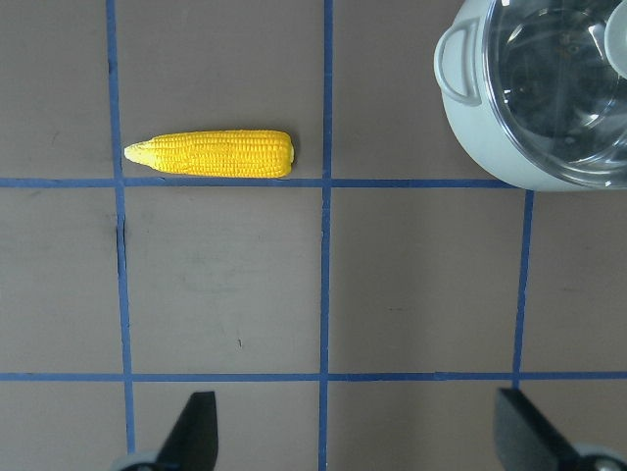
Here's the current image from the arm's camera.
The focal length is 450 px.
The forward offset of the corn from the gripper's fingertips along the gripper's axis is 33.1 centimeters.
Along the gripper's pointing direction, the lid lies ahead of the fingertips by 33.3 centimeters.
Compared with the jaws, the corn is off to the left.
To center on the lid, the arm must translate right.
